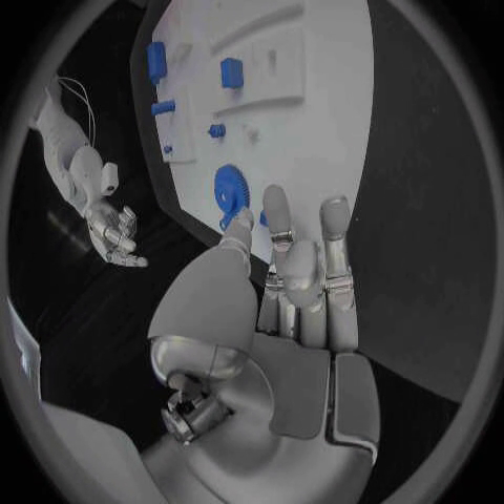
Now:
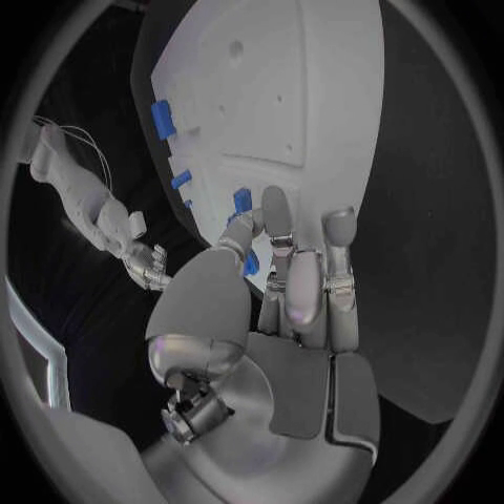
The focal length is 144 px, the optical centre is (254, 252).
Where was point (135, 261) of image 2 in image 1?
[99, 220]
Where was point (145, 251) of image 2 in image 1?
[113, 213]
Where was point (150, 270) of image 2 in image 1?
[112, 229]
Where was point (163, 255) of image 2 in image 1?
[132, 220]
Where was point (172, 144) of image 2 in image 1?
[161, 91]
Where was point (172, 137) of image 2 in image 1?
[162, 82]
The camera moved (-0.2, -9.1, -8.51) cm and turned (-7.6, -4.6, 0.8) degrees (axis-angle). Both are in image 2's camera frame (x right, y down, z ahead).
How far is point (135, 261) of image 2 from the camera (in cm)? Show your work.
In image 1: (99, 220)
Lens distortion: too large to triangulate
Estimated depth ~ 27.1 cm
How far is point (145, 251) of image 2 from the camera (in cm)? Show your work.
In image 1: (113, 213)
Lens distortion: too large to triangulate
Estimated depth ~ 30.0 cm
